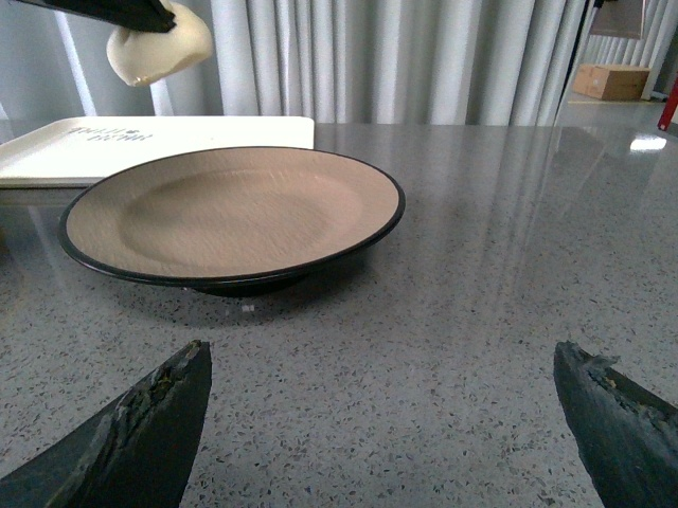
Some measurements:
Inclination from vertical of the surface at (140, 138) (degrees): 88
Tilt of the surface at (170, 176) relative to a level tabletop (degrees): 34
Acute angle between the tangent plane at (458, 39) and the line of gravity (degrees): 4
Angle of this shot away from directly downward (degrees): 61
